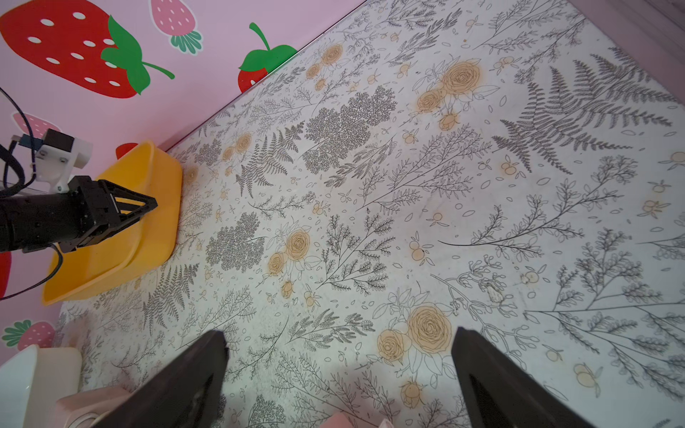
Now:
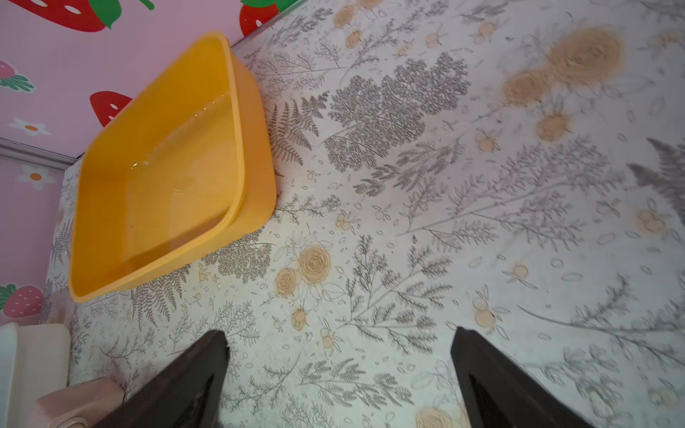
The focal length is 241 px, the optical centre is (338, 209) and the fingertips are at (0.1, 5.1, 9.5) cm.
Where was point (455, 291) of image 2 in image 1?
[397, 240]
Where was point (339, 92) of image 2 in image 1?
[311, 120]
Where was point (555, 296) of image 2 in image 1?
[460, 228]
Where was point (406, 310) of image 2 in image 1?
[365, 262]
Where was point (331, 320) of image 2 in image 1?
[312, 283]
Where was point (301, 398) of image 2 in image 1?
[290, 352]
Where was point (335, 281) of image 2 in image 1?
[313, 254]
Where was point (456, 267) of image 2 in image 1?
[397, 223]
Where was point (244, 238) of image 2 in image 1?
[242, 237]
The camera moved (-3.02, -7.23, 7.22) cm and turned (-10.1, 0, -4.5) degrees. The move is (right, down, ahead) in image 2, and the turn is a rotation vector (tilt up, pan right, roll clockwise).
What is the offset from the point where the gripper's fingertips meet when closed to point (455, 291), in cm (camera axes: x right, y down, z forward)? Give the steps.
Match in image 1: (397, 240)
Lens distortion: small
Without the rotation = (397, 240) rotated by (10.1, 0, 4.5) degrees = (396, 202)
Disparity in y = 202 - 291 = -89 px
Pixels from centre = 202 - 209 = -7 px
Depth = (focal length * move down - pixels from centre * move ahead) / disparity = (241 * (-7.23) - (-7) * 7.22) / (-89) = (-1742.43 - (-50.54)) / (-89) = -1691.89 / (-89) = 19.0 cm
Right of the camera ≈ 9.3 cm
Down from the camera ≈ 6.0 cm
From the fingertips = (right, down, depth) - fingertips = (9.3, 6.0, 19.0) - (0.1, 5.1, 9.5) = (9.2, 0.9, 9.5) cm
Would closing now pinch that exact spot? no
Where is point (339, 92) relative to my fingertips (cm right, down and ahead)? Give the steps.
Match in image 1: (311, 120)
Lens distortion: small
Without the rotation = (311, 120) rotated by (10.1, 0, 4.5) degrees = (318, 66)
Disparity in y = 66 - 92 = -26 px
Pixels from centre = 66 - 209 = -143 px
Depth = (focal length * move down - pixels from centre * move ahead) / disparity = (241 * (-7.23) - (-143) * 7.22) / (-26) = (-1742.43 - (-1032.46)) / (-26) = -709.97 / (-26) = 27.3 cm
Right of the camera ≈ 0.1 cm
Down from the camera ≈ -12.4 cm
From the fingertips = (right, down, depth) - fingertips = (0.1, -12.4, 27.3) - (0.1, 5.1, 9.5) = (0.0, -17.5, 17.8) cm
Would closing now pinch that exact spot? no
